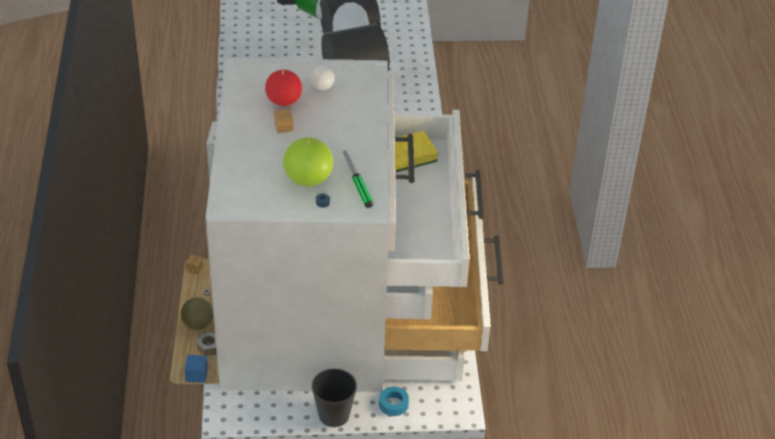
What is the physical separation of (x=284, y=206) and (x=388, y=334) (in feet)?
1.130

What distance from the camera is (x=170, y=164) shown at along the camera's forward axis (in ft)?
14.509

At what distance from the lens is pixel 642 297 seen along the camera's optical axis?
13.329 ft

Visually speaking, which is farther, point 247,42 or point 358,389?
point 247,42

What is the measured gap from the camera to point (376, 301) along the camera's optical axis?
96.74 inches

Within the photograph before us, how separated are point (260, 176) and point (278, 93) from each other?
0.590 feet

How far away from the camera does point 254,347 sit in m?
2.537

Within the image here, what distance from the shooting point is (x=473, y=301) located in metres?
2.645

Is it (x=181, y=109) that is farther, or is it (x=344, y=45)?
(x=181, y=109)

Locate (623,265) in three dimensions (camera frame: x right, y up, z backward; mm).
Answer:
(689, -135, -4154)

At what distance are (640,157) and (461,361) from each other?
207.3 cm

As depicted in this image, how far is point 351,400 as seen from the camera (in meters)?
2.518

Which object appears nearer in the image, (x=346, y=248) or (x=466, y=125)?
(x=346, y=248)

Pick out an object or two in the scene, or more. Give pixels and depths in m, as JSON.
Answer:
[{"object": "block", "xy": [196, 369], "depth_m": 2.605}]

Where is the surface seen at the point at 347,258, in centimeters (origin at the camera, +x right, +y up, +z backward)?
(-6.7, -6.5, -238.4)

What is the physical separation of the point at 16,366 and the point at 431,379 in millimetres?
749

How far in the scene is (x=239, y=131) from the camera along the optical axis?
2.488 m

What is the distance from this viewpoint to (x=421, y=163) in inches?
105.40
